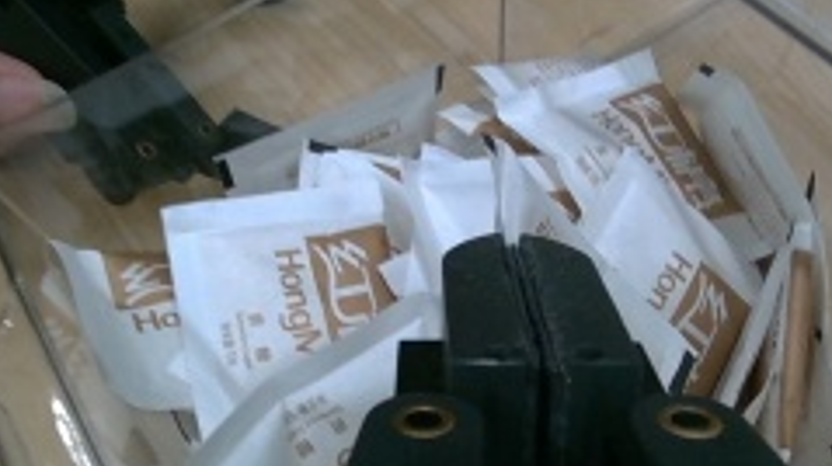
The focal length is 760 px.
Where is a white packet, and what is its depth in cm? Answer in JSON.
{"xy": [280, 255], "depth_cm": 16.9}
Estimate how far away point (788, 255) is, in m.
0.16
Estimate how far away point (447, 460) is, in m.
0.07
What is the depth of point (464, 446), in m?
0.07
